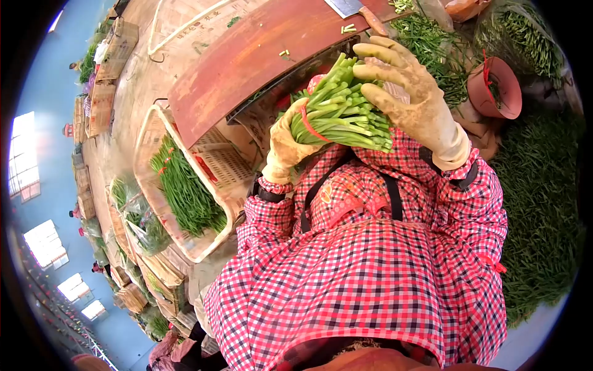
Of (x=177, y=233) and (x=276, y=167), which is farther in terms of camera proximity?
(x=177, y=233)

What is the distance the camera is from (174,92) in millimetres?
570

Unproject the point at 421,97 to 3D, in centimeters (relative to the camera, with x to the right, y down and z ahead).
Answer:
(11.9, -8.1, 15.0)

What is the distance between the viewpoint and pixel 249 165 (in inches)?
37.61

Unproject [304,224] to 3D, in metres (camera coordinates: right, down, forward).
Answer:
(0.008, 0.098, 0.402)

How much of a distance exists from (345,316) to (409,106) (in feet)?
0.70

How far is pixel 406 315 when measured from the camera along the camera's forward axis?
0.360 ft

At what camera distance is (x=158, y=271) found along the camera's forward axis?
40.43 inches

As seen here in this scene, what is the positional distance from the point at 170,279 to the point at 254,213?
1.30 meters

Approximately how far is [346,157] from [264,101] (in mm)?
515

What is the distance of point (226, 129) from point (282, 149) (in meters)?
0.73

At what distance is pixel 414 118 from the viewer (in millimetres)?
167

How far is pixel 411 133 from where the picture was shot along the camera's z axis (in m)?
0.18

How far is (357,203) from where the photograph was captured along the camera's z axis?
30.2 cm

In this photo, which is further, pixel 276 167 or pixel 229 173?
pixel 229 173

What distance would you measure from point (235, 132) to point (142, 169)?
23.75 inches

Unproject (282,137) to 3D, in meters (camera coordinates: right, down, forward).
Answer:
(-0.035, -0.078, 0.352)

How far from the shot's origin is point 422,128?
16.8 cm

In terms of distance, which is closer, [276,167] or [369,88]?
[369,88]

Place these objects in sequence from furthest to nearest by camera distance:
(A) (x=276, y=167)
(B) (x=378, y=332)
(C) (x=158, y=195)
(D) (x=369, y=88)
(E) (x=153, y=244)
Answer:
(C) (x=158, y=195) > (E) (x=153, y=244) > (A) (x=276, y=167) > (D) (x=369, y=88) > (B) (x=378, y=332)

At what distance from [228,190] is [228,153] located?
262 mm

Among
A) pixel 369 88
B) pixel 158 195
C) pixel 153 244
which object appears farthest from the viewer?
pixel 158 195

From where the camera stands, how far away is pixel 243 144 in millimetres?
925
